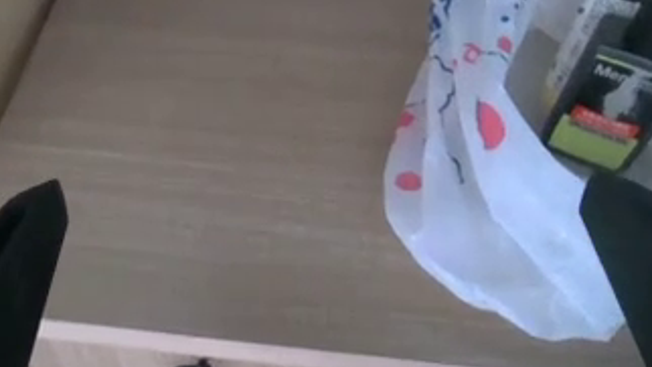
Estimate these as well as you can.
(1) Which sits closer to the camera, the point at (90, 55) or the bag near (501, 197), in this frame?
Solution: the bag near (501, 197)
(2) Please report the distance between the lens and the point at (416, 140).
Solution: 0.444 meters
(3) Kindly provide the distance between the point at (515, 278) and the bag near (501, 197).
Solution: 0.045 meters
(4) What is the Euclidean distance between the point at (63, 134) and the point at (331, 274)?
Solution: 0.214 meters
